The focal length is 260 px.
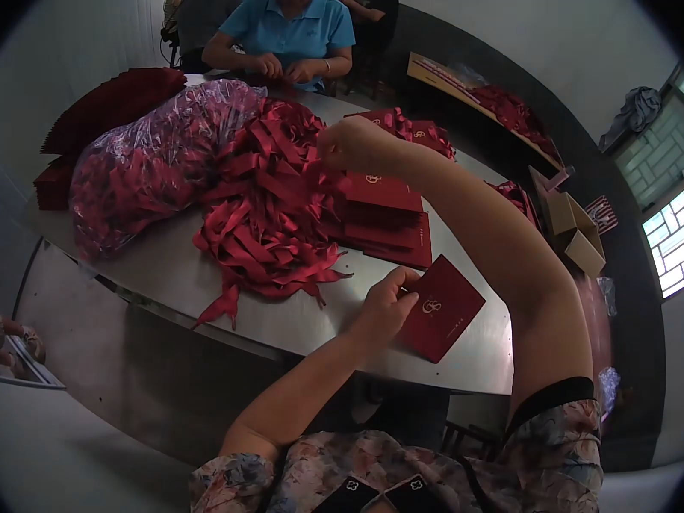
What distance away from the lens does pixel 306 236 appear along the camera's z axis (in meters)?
0.43

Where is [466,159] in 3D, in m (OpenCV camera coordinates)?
(0.386, -0.304, 0.713)

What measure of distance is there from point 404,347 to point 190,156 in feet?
1.59

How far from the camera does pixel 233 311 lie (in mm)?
365

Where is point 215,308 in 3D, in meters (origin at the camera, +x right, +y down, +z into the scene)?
(-0.187, 0.076, 0.353)

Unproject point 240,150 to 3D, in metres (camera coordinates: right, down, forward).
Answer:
(-0.174, -0.186, 0.405)

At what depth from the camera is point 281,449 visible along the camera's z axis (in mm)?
293

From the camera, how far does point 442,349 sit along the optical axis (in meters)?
0.41

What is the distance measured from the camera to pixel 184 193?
0.39m

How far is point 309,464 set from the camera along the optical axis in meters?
0.24

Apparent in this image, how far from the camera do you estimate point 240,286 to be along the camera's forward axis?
379mm

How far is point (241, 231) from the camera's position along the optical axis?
37.7cm

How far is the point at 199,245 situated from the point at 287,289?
0.16 m

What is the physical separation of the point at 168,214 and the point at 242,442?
0.39 meters

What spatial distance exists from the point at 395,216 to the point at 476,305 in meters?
0.21

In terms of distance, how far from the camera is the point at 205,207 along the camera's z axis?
0.41 metres
